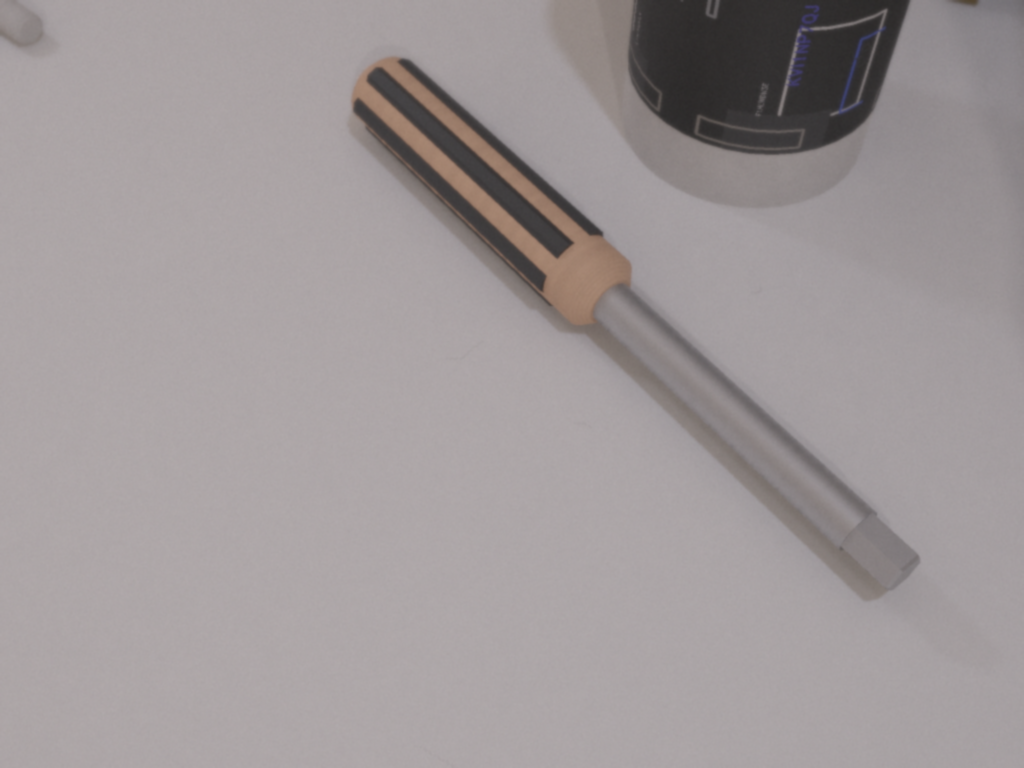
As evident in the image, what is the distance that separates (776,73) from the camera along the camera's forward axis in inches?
8.95

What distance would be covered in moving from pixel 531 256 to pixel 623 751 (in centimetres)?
9.1

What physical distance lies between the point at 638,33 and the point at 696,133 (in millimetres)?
23

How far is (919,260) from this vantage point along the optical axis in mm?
248

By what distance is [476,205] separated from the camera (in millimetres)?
238

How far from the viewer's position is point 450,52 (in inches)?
11.17

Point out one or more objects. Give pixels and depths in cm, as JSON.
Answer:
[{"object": "screwdriver", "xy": [602, 293], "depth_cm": 22.5}]

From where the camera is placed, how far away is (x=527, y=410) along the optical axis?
0.738 ft

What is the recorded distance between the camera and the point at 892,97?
0.908 feet

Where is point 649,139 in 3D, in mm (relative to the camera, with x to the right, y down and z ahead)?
(29, -51, 256)

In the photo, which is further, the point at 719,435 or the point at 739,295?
the point at 739,295

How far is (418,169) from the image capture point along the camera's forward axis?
24.7 cm

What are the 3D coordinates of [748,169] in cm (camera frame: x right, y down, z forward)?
(4.7, -4.3, 24.7)

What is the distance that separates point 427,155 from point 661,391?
2.63 inches

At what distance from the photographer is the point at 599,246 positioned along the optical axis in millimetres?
227

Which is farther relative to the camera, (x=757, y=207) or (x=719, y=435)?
(x=757, y=207)

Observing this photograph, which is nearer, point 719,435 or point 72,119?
point 719,435

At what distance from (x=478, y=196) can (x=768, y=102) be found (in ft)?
0.189
